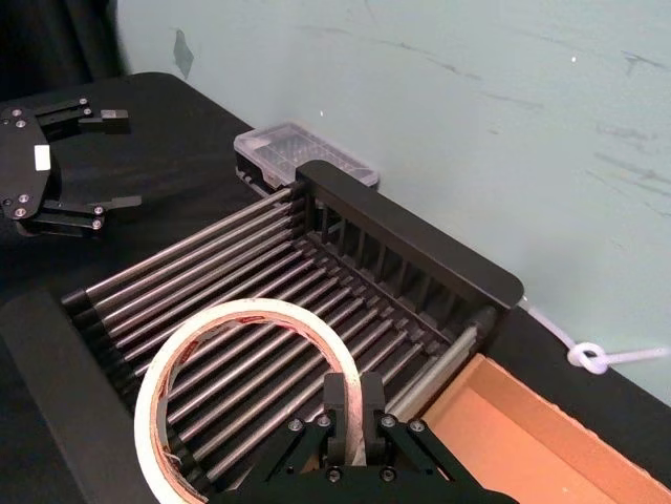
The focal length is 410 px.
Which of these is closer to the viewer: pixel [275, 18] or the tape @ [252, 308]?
The tape @ [252, 308].
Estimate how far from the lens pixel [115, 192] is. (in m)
0.486 meters.
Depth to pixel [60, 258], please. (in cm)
40.1 centimeters.
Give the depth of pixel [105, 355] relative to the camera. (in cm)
30.4 centimeters.
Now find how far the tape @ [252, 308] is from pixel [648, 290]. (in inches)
11.0 inches.
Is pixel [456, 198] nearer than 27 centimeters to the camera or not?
No.
